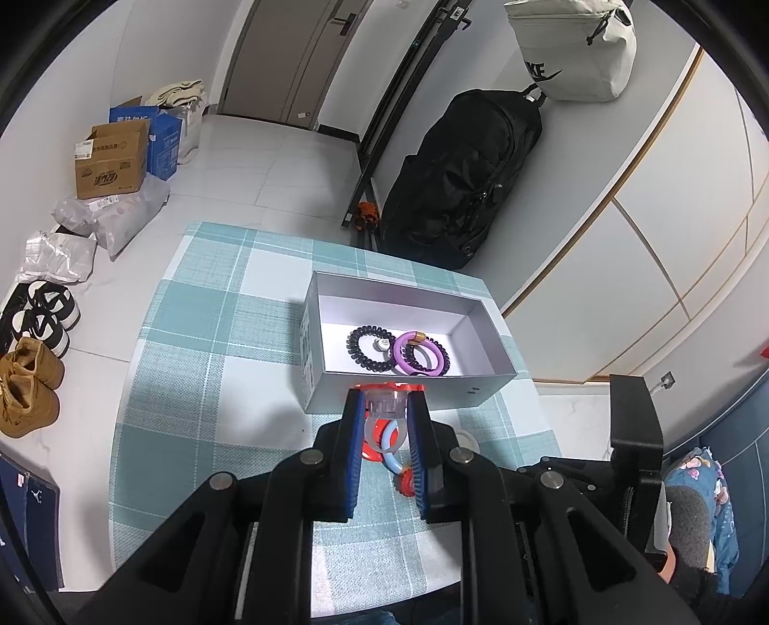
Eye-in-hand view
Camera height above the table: 21.2 cm
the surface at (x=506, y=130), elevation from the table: 23.5 cm
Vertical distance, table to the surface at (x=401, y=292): 5.1 cm
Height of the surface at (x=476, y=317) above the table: 4.7 cm
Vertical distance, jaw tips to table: 10.1 cm
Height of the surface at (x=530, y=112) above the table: 30.1 cm
